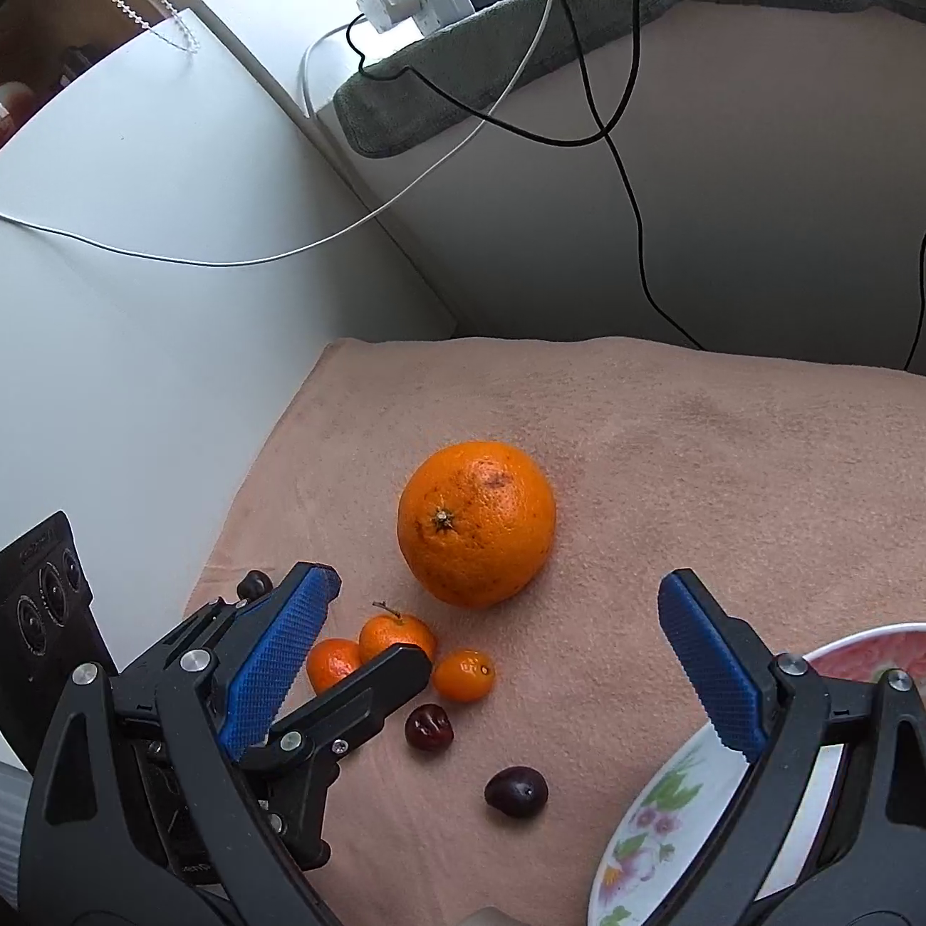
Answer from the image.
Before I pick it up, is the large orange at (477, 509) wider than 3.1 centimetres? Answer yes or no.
Yes.
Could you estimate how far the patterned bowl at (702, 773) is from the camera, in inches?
4.0 inches.
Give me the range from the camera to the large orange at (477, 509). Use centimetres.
17.0 centimetres.
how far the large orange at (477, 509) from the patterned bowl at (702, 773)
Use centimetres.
13.1 centimetres.
